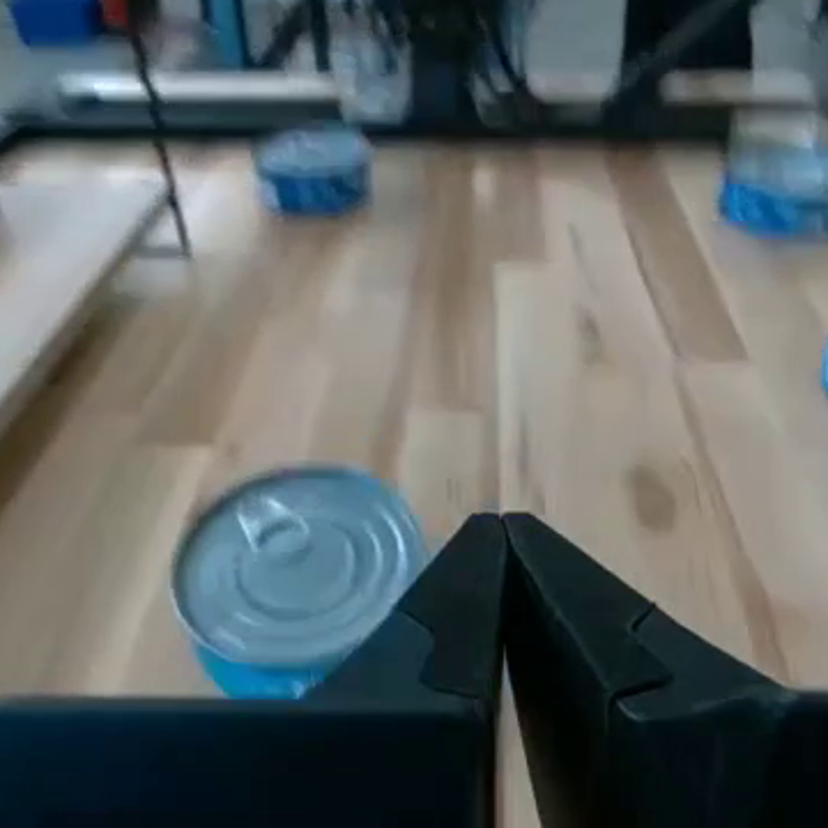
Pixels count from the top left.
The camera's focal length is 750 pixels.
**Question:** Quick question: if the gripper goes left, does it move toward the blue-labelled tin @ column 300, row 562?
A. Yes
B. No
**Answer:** A. Yes

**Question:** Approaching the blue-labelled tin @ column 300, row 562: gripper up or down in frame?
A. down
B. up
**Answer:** A. down

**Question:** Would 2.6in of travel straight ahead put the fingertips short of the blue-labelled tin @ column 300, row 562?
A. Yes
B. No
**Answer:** A. Yes

